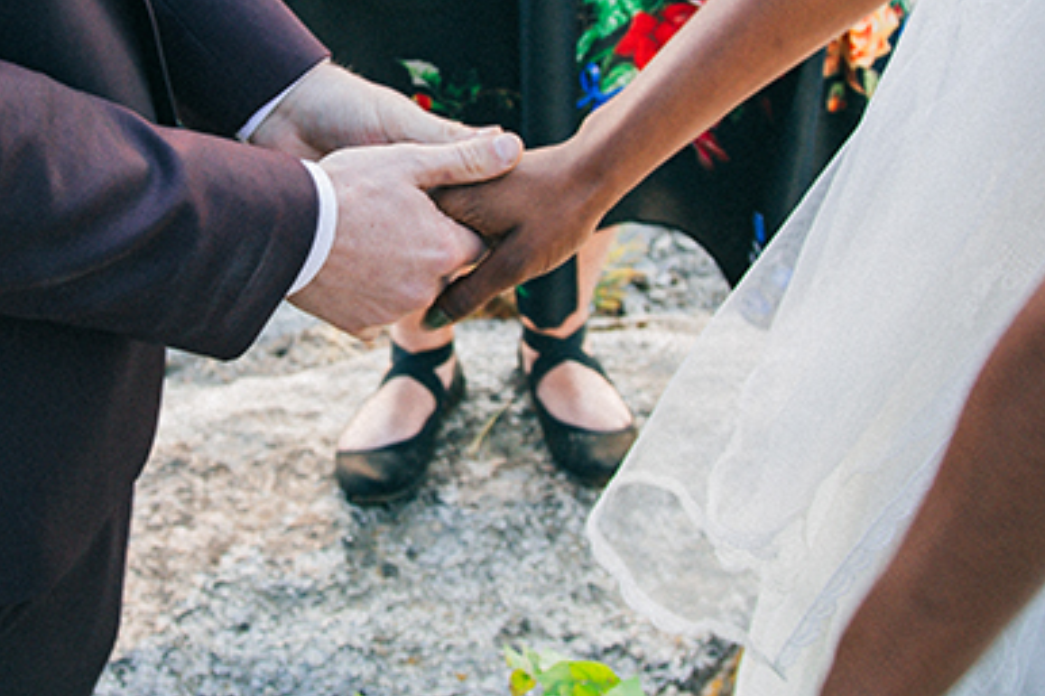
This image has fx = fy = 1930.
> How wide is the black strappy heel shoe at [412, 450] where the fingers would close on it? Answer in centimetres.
7 cm
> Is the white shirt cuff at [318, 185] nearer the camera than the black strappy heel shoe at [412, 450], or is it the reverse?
The white shirt cuff
